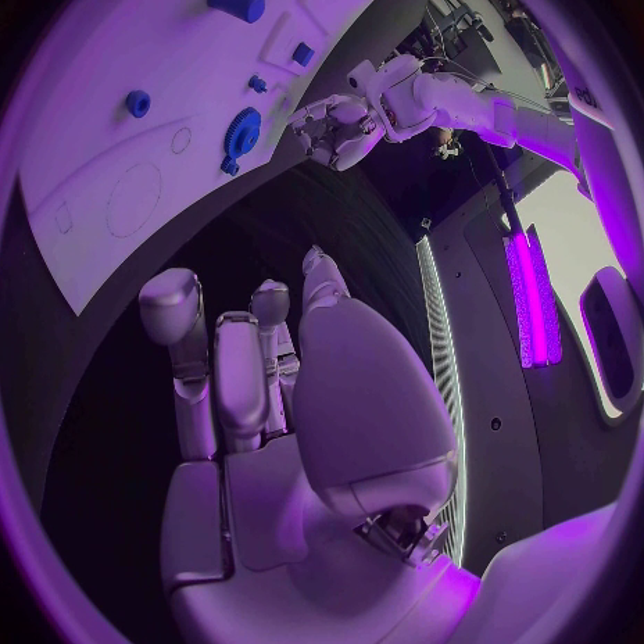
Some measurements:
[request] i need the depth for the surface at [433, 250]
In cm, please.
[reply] I'd estimate 241 cm.
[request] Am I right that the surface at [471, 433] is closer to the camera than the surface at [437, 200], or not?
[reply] yes
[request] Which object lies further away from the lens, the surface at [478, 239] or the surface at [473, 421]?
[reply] That's the surface at [478, 239].
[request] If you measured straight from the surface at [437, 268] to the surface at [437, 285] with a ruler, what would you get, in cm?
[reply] Approximately 25 cm.
